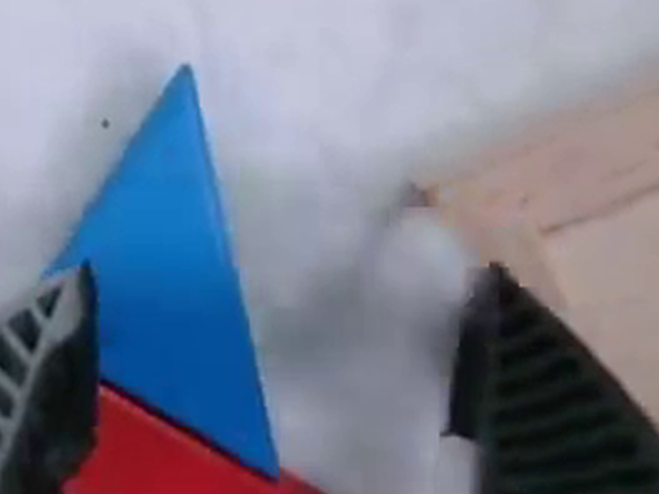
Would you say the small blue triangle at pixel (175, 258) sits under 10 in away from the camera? yes
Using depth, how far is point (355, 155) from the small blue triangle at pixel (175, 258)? ~1.0 in
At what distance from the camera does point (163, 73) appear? ~5.1 in
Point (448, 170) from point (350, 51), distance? ~0.7 in
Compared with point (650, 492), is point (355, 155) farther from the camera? yes
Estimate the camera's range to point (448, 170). ~5.4 in
